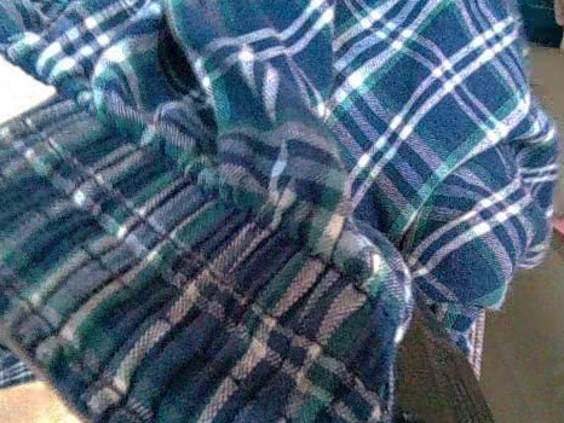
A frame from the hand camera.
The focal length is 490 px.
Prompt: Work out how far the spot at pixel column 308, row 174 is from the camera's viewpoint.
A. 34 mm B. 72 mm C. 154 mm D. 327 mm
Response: B.

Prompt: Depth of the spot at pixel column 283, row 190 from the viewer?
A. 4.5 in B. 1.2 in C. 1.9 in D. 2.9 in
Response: D.

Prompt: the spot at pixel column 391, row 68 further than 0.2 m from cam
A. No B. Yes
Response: A.

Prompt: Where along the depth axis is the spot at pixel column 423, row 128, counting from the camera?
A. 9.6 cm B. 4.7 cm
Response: A.

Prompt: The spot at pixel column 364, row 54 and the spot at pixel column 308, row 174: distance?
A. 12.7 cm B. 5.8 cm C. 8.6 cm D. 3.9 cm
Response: D.

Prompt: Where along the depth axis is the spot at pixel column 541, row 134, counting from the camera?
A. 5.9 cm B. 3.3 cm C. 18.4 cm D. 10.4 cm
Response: D.

